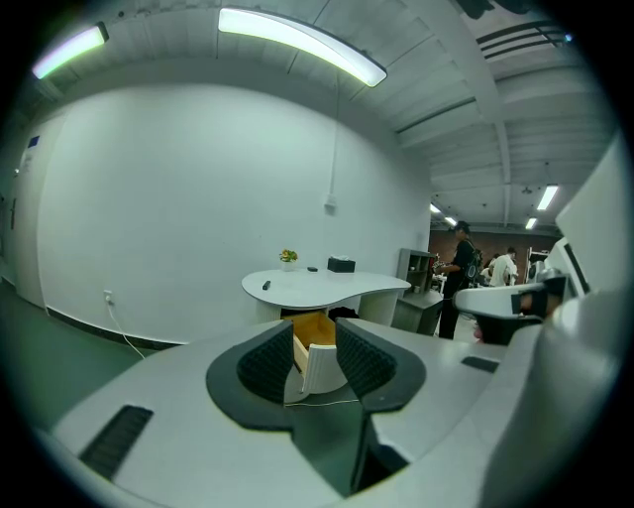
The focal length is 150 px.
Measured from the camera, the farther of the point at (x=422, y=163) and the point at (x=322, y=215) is the point at (x=422, y=163).
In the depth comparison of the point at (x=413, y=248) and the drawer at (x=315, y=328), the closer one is the drawer at (x=315, y=328).
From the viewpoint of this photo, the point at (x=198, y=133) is 71.1 cm away.
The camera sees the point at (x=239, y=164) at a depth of 87.6 cm.
